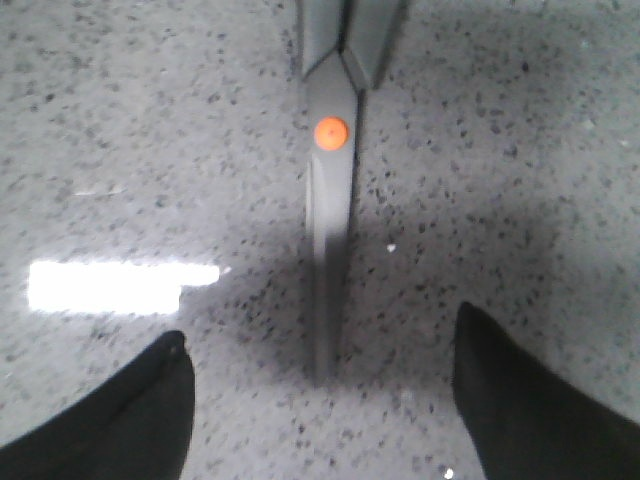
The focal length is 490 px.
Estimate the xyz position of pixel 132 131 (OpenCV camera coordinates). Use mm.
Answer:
(-57, -30, 154)

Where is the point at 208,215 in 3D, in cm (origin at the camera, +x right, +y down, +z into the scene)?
(-3.4, -0.4, 15.6)

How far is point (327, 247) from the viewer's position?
153 mm

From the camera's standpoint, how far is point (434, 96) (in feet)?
0.505

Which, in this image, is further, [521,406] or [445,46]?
[445,46]

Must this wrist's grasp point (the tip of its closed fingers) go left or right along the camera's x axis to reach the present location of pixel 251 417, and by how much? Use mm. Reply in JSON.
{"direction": "left", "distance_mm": 24}

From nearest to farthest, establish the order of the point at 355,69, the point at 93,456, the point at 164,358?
the point at 93,456 → the point at 164,358 → the point at 355,69

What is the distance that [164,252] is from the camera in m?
0.157

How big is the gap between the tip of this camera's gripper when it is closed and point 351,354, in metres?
0.044

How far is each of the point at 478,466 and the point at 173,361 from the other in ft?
0.372

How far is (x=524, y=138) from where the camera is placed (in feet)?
0.507

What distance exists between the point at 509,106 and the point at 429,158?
2.9 centimetres

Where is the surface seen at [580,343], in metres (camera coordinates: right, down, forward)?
(0.084, 0.037, 0.159)

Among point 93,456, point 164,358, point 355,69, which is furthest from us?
point 355,69

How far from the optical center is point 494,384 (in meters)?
0.094

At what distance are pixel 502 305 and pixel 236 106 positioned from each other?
105 mm

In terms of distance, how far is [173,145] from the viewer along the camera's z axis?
0.155 meters

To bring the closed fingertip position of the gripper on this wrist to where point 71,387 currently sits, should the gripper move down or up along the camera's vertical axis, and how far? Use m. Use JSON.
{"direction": "down", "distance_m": 0.019}

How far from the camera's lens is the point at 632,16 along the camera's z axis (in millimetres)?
152

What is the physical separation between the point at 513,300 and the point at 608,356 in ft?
0.117

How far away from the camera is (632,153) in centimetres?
15.5

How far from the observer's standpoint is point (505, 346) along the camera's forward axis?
0.324 feet

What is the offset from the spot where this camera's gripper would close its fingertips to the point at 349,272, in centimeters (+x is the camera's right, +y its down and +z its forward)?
(0.7, -1.8, 4.1)

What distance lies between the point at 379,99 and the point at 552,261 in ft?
0.246

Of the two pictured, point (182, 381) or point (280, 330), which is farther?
point (280, 330)

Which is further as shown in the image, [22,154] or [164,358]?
[22,154]
